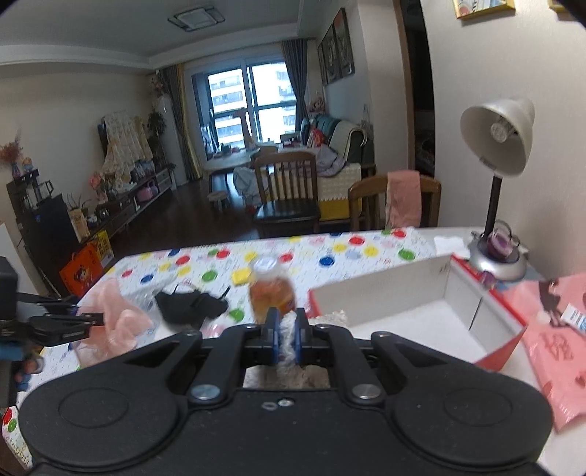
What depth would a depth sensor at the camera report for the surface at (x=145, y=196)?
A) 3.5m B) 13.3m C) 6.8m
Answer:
A
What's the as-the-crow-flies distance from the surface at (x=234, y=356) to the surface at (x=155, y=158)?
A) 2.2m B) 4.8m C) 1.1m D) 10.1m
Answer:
B
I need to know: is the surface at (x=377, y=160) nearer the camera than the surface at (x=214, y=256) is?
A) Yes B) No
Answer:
B
